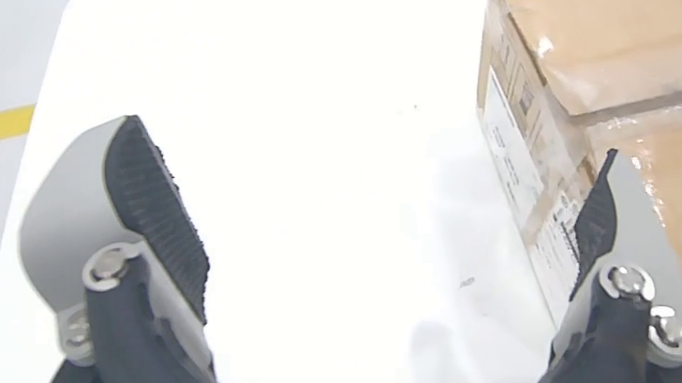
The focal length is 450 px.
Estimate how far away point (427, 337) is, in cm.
34.1
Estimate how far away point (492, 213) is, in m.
0.380
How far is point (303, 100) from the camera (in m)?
0.454
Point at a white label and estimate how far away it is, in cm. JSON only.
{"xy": [526, 184], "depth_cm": 31.6}
